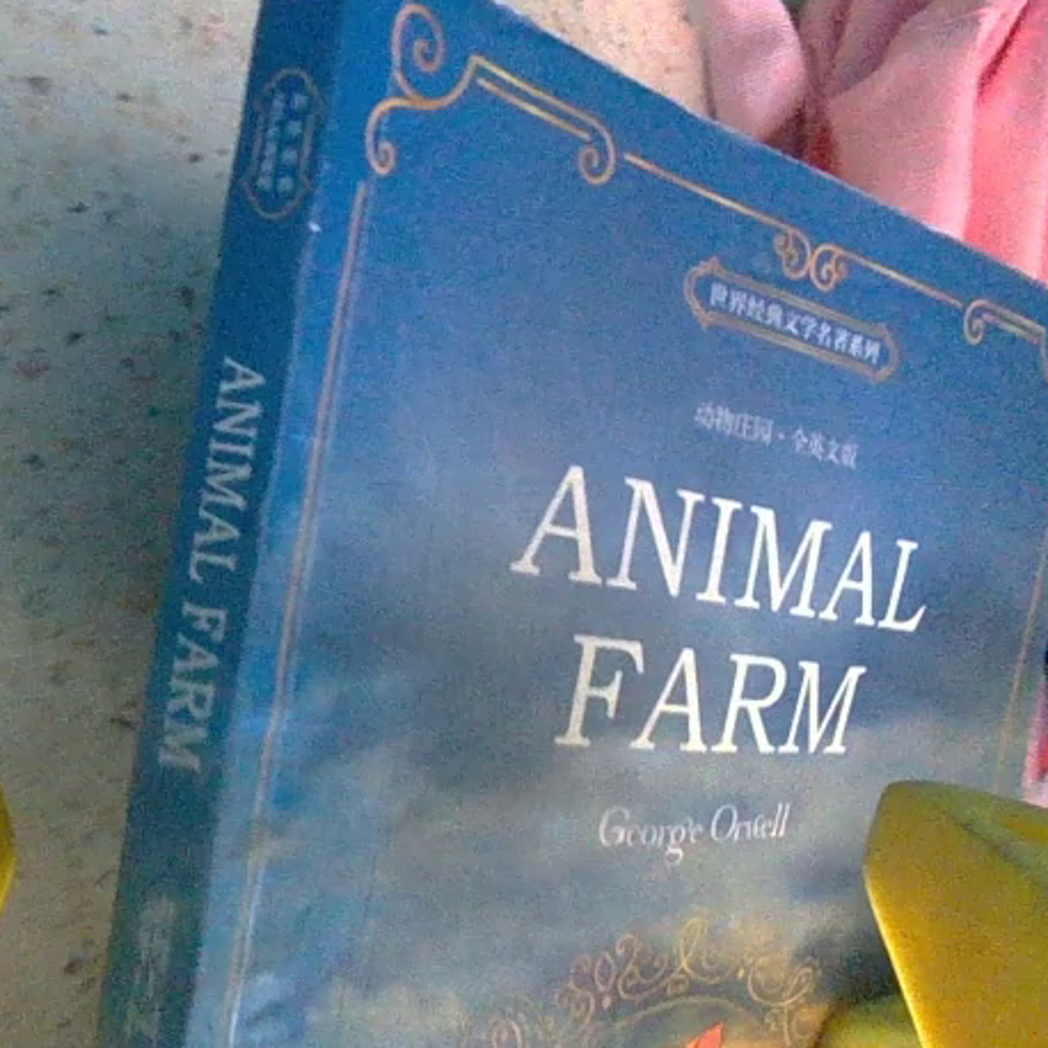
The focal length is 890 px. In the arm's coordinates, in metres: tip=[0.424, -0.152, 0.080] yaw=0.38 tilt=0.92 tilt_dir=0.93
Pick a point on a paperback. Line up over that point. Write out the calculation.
Paperback: at (653, 591)
Going straight down, the gripper lands at: (435, 824)
Offset right in the picture: about 0.024 m
Offset up in the picture: about 0.023 m
Picture right, in the arm's axes = (cos(yaw), sin(yaw)) = (cos(0.38), sin(0.38)) = (0.929, 0.371)
Picture up, in the arm's axes = (-sin(yaw), cos(yaw)) = (-0.371, 0.929)
Move = offset right * picture right + offset up * picture up = 0.024 * (0.929, 0.371) + 0.023 * (-0.371, 0.929) = (0.014, 0.030) m
New position = tip + move = (0.424, -0.152) + (0.014, 0.030) = (0.438, -0.122) m
Distance to move = sqrt(0.014^2 + 0.030^2) = 0.033 m
Lined up to begin with (within 0.02 m)? 0.033 >= 0.02, so no
